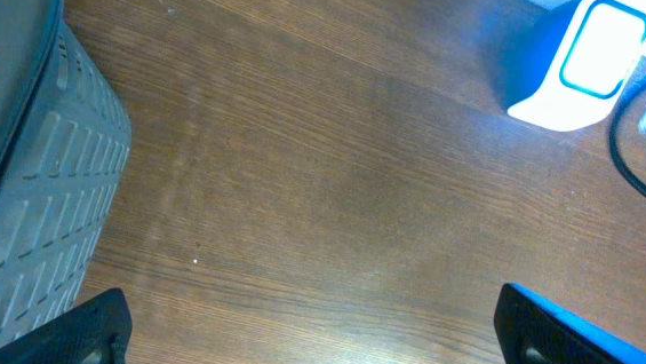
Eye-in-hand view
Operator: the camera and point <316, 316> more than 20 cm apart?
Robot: yes
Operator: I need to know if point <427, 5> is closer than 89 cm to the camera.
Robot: yes
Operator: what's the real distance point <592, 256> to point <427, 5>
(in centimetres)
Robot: 36.7 cm
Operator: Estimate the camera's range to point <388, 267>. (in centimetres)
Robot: 40.3 cm
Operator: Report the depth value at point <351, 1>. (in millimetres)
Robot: 394 mm
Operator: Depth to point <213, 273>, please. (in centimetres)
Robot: 36.3 cm
